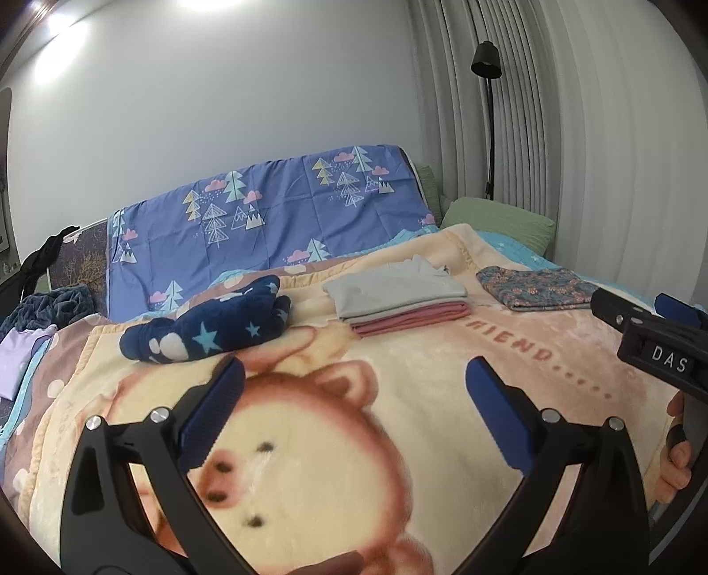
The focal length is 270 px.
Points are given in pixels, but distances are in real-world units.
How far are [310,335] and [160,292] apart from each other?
2.654 ft

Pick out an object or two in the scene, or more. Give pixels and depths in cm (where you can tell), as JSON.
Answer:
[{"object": "bear-print blanket", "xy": [310, 465], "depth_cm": 22.3}, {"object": "green pillow", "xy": [501, 220], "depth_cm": 92.7}, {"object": "crumpled navy star-print garment", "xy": [213, 326], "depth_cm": 40.9}, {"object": "blue tree-print sheet", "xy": [266, 221], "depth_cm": 104.1}, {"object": "folded floral garment", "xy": [538, 286], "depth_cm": 45.1}, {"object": "black floor lamp", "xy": [486, 62]}]

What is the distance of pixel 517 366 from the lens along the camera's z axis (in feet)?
0.944

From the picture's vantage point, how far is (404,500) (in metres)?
0.177

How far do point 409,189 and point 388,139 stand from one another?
432mm

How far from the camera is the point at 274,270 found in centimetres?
80.0

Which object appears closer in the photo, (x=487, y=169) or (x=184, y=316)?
(x=184, y=316)

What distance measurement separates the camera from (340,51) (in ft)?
3.619

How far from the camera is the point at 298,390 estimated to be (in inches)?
12.82

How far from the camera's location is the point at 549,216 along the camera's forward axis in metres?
0.872

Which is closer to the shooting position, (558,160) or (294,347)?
(294,347)

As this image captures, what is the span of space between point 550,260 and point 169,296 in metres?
1.578

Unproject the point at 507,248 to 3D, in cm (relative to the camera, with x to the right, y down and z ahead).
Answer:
(52.3, -11.0, 79.8)

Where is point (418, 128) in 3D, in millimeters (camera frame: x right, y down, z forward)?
(415, -963, 1470)

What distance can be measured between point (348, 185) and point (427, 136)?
0.737 meters

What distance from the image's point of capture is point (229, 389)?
0.301 ft

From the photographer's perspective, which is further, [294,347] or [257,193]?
[257,193]

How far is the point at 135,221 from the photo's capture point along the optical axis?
0.878 metres
